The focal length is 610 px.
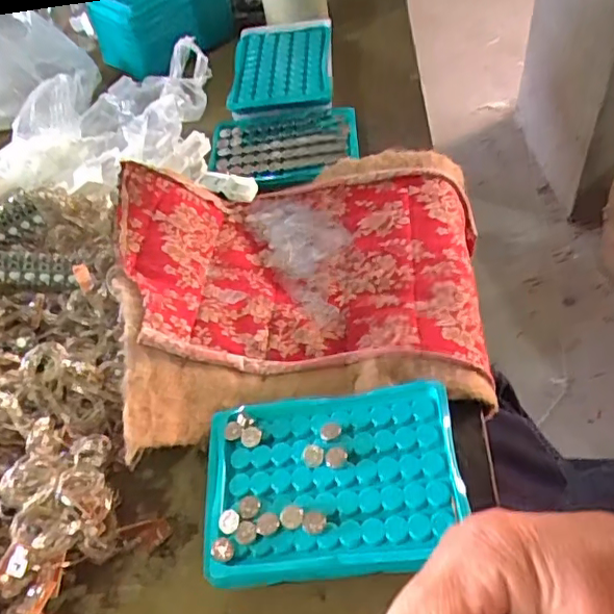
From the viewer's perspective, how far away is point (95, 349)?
16.10 inches

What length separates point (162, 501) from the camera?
0.361m

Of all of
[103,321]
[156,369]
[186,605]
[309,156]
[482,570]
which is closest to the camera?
[482,570]

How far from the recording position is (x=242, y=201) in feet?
1.640

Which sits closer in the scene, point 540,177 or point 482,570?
point 482,570

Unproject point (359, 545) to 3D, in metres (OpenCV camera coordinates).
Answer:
(0.026, 0.118, 0.302)

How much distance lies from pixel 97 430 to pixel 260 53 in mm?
424

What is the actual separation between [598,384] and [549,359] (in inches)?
3.71

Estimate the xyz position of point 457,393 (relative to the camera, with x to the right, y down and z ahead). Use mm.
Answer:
(89, 52, 361)

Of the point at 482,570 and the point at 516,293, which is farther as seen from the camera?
the point at 516,293

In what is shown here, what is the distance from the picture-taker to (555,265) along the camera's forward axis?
4.222 feet

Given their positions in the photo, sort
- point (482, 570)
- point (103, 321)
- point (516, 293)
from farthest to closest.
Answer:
point (516, 293), point (103, 321), point (482, 570)

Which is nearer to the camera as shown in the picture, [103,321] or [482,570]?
[482,570]

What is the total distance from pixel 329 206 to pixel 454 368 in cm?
17.5

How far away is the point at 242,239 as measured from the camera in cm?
46.9

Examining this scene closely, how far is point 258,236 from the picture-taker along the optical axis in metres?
0.475

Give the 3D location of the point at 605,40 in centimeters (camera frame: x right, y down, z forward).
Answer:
(48.4, -43.3, 98.4)

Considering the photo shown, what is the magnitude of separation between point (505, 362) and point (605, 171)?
0.440 m

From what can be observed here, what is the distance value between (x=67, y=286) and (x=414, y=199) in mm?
266

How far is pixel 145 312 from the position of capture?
0.381 m

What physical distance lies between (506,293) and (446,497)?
3.230 feet

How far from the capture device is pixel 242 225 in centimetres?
48.4

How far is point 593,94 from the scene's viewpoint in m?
1.075
